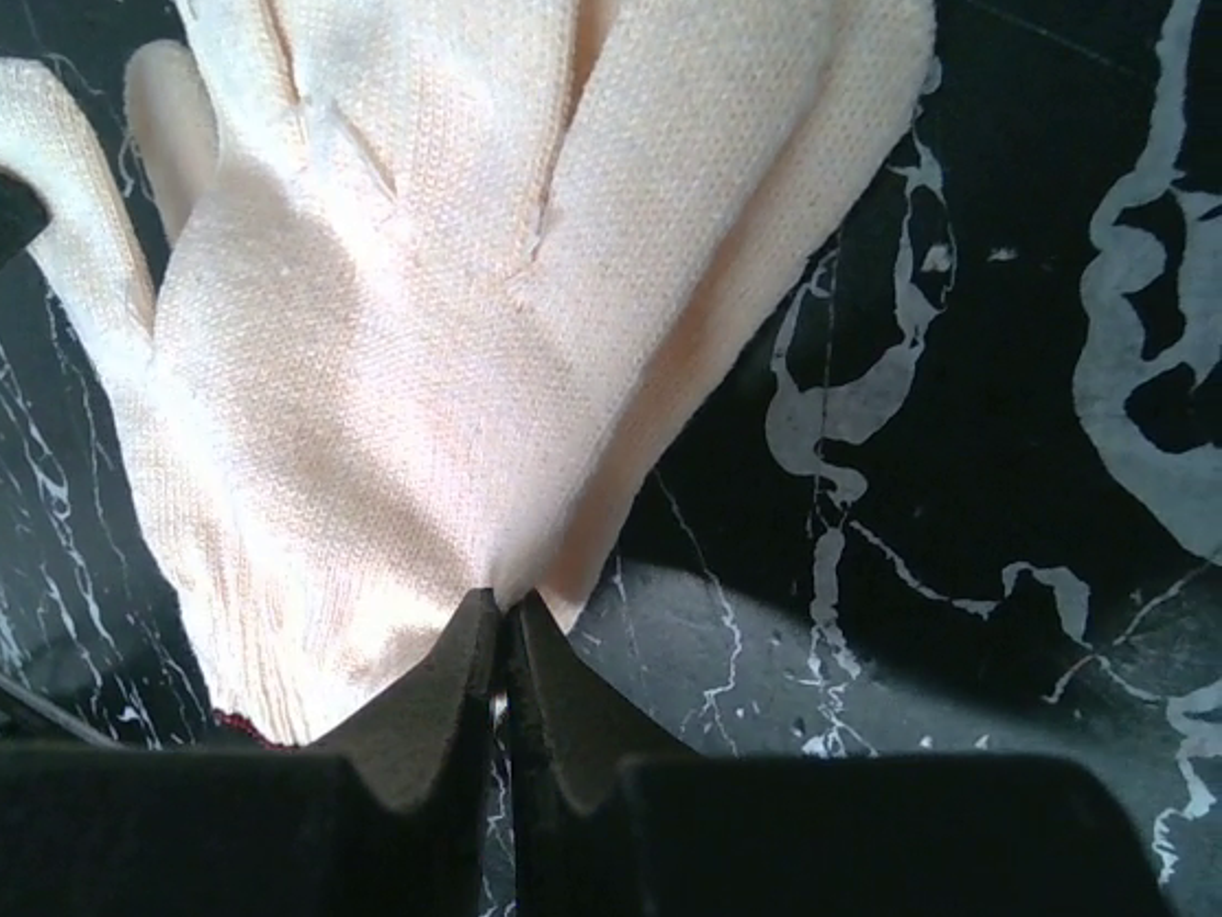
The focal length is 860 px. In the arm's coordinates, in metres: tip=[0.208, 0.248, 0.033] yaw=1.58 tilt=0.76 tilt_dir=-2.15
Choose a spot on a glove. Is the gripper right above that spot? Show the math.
Glove: pixel (439, 257)
Where the gripper would land: (578, 559)
Gap right in the image ≈ -0.014 m
Gap up in the image ≈ 0.058 m
Image right, in the arm's axes = (cos(yaw), sin(yaw)) = (cos(1.58), sin(1.58)) = (-0.009, 1.000)
Image up, in the arm's axes = (-sin(yaw), cos(yaw)) = (-1.000, -0.009)
Move = gap right × image right + gap up × image up = -0.014 × (-0.009, 1.000) + 0.058 × (-1.000, -0.009) = (-0.058, -0.015) m
Target = tip + move = (0.208, 0.248) + (-0.058, -0.015) = (0.150, 0.233) m
Distance to move = √((-0.058)² + (-0.015)²) = 0.060 m
Lined up (within 0.02 m)? 0.060 ≥ 0.02, so no
